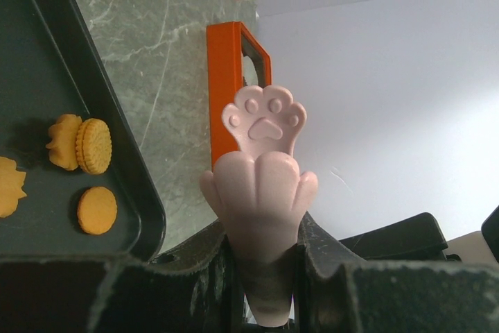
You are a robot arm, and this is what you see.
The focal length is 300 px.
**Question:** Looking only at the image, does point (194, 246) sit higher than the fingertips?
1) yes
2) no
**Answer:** 2

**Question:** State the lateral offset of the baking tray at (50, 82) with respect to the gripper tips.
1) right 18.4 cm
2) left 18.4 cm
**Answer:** 2

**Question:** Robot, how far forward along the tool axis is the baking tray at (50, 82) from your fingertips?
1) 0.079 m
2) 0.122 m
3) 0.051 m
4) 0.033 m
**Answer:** 2

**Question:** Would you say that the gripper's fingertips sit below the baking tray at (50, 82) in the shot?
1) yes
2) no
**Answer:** 1

